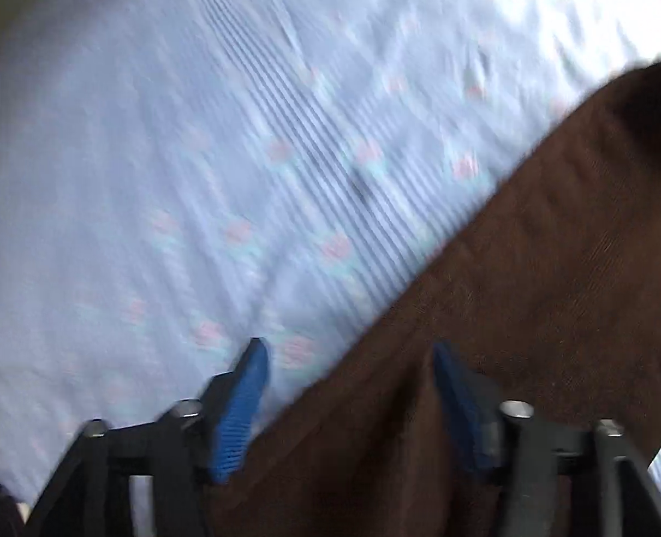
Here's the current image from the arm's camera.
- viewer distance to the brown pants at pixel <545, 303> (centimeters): 17.1
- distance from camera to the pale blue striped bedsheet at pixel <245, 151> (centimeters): 24.3
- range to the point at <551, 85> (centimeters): 21.0
